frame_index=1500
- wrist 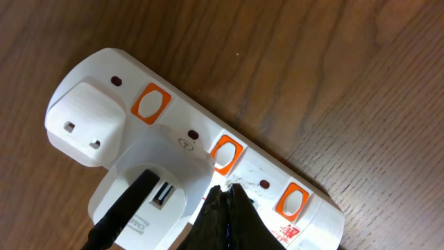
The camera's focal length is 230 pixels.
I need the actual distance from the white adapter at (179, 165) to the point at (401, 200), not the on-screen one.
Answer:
6.7 inches
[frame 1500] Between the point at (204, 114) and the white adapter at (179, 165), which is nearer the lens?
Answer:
The white adapter at (179, 165)
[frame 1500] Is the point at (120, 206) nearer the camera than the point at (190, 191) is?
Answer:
Yes
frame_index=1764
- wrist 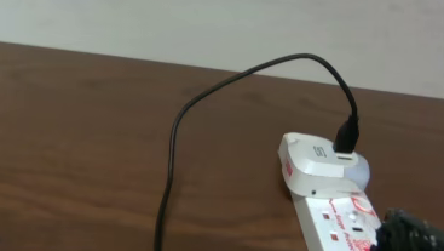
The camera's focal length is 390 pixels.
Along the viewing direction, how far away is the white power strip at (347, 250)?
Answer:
12.3 inches
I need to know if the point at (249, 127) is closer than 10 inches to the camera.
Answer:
No
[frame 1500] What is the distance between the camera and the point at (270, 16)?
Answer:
5.7 inches
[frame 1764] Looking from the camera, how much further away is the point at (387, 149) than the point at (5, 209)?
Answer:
7.8 inches
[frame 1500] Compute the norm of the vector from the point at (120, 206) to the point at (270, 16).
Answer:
5.4 inches
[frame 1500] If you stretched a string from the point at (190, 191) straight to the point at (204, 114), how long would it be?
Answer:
2.0 inches
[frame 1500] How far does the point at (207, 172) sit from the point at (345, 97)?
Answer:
4.3 inches
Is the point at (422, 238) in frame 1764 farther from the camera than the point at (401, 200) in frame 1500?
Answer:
No
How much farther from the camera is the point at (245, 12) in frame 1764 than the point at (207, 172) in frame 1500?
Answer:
18.2 inches
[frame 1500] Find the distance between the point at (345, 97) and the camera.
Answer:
6.1 inches
